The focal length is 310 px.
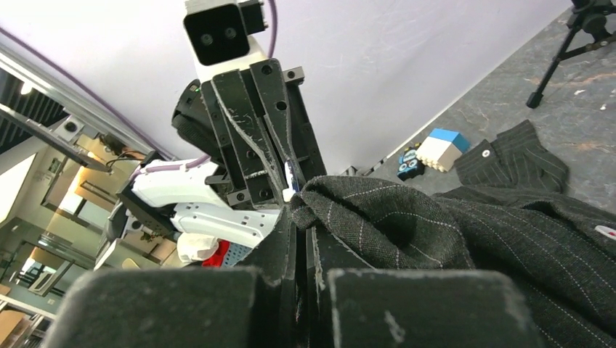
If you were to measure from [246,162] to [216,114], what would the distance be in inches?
1.66

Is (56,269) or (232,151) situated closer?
(232,151)

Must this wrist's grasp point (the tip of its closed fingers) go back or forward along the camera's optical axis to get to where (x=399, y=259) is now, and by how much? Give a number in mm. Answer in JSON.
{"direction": "back", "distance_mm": 51}

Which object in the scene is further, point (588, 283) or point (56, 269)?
point (56, 269)

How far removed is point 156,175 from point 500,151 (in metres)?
0.502

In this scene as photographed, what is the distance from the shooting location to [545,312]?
0.431 feet

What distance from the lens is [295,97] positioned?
0.807ft

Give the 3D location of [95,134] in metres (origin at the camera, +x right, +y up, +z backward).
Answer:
(-0.504, 0.097, -0.745)

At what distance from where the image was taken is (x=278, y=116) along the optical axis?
20.6 centimetres

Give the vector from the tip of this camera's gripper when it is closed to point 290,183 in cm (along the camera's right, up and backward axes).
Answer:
(-0.6, 1.3, -0.9)

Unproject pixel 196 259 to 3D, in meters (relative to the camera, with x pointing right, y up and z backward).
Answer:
(-0.292, -0.224, -0.832)

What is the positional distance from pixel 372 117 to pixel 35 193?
5.330 metres

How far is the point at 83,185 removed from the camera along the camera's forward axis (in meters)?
4.636

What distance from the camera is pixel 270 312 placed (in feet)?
0.159

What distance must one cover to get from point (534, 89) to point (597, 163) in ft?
0.581

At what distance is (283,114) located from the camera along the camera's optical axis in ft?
0.680

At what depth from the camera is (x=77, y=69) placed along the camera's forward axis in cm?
67.6

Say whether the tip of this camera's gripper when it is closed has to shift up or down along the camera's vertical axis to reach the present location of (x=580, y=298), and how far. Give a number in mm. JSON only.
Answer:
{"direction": "down", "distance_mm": 35}

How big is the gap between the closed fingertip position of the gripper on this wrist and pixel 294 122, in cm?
10.0

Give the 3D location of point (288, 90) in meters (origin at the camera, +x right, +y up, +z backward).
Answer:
(-0.014, 0.066, -0.242)

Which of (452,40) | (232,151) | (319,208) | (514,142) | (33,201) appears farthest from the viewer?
(33,201)

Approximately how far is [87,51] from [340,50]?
0.529 meters

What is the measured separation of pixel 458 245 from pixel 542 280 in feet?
0.200

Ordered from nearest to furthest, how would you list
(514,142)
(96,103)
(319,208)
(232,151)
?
(319,208) < (232,151) < (514,142) < (96,103)

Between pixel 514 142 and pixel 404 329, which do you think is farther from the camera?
pixel 514 142

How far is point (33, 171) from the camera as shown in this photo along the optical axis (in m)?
4.348

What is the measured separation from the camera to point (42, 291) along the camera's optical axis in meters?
4.156
